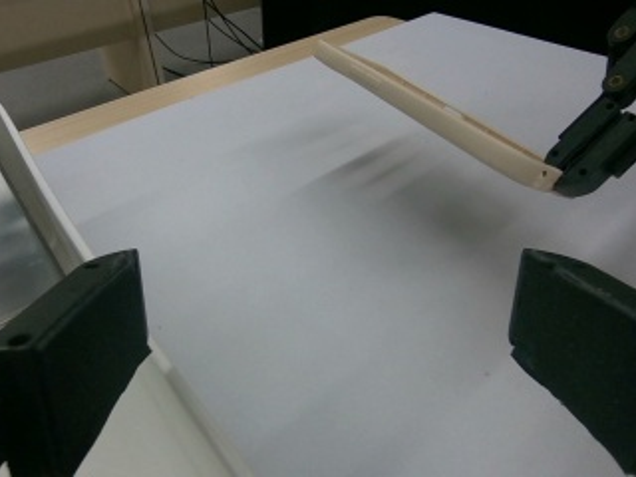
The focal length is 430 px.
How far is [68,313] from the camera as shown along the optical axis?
0.217 feet

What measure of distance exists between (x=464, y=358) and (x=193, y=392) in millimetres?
135

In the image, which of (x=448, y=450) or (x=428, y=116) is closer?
(x=448, y=450)

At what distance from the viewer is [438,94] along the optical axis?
434 mm

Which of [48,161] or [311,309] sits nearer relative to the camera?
[311,309]

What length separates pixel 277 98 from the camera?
42.7 cm

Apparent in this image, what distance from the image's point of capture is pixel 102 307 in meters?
0.07

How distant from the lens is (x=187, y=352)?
0.22 m

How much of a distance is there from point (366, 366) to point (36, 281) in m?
0.18

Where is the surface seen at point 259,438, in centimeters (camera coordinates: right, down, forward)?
(-2.6, 8.8, 18.8)

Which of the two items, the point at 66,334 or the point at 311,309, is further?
the point at 311,309

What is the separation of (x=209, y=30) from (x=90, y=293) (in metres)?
2.17

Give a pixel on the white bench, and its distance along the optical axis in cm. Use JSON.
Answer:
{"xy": [301, 261], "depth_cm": 26.6}

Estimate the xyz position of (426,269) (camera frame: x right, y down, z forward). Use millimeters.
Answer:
(65, 19, 264)

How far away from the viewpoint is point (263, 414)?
0.642ft

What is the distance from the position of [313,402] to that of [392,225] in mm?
135

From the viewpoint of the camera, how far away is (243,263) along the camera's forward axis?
26.3 cm

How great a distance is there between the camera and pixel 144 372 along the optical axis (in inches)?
8.17
